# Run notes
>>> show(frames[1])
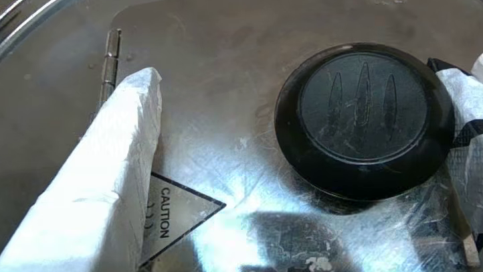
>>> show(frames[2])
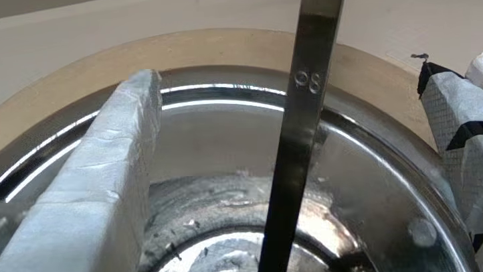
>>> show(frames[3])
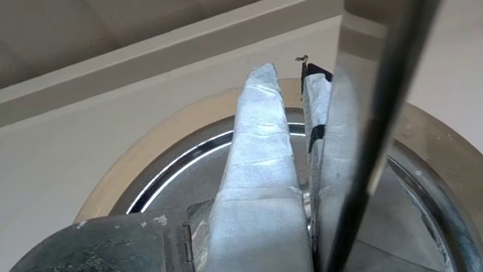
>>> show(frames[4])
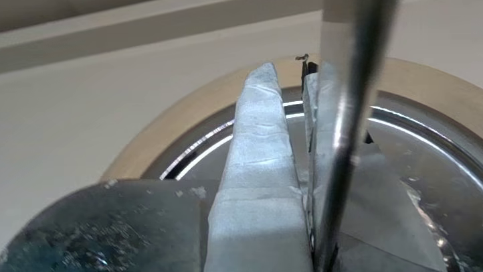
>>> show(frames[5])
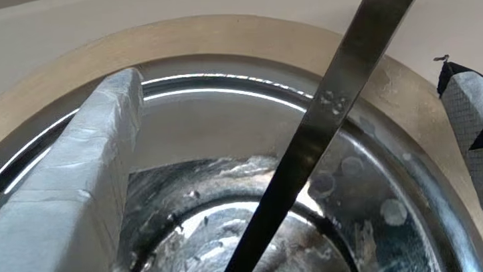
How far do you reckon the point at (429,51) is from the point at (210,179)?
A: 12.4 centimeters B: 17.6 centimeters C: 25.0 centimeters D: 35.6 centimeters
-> A
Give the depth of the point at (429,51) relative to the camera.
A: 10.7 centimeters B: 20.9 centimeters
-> B
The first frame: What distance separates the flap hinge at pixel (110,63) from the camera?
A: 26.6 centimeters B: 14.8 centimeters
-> B
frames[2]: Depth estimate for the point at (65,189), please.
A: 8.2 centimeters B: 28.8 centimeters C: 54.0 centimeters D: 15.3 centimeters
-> A
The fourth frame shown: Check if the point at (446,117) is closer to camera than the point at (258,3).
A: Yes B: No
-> A
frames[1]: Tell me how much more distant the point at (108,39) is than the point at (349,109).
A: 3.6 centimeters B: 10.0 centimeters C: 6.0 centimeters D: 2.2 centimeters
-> C
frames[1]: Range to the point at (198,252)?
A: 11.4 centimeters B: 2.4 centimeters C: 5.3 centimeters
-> A
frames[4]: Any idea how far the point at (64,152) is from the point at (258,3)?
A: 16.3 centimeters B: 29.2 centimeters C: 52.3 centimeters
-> A
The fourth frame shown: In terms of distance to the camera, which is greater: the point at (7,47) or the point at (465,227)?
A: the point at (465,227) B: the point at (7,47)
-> B
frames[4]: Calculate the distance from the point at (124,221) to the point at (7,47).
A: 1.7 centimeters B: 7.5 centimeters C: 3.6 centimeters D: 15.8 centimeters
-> D
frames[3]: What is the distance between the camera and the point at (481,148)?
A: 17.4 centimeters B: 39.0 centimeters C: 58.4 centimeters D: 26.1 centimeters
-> D
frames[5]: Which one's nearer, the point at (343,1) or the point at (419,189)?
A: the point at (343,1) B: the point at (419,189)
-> B
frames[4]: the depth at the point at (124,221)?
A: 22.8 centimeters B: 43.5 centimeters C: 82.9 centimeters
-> A
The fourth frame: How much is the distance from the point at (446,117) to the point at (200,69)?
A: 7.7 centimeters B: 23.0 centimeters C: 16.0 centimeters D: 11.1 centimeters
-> C
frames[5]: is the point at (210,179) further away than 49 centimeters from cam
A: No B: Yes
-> A
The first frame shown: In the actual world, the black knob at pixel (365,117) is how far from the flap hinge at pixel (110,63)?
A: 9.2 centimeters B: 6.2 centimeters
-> A
